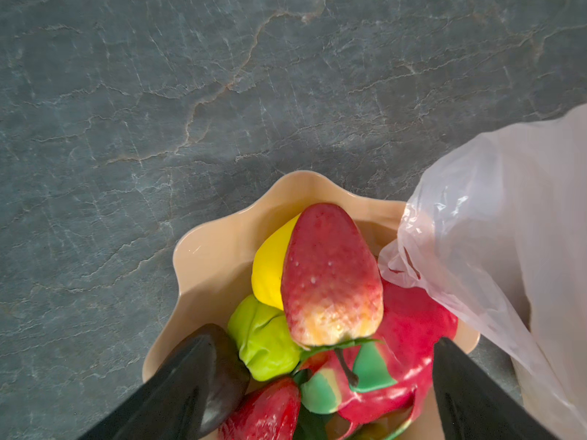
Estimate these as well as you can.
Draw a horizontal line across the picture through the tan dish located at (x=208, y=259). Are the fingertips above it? No
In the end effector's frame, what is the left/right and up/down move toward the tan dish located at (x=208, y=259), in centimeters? left 8.8; down 3.1
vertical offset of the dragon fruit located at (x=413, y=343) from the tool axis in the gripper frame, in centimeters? down 4.7
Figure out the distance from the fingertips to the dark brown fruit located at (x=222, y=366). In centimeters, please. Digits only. 11.3
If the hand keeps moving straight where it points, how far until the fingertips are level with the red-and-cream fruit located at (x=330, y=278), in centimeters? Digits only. 3.5
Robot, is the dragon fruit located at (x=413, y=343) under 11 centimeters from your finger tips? Yes
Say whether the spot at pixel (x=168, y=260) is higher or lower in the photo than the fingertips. Higher
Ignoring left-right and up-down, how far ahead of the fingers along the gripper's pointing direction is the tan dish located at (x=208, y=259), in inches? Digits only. 3.9
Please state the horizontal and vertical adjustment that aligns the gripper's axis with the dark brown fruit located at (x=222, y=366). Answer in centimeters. left 6.7; down 7.8
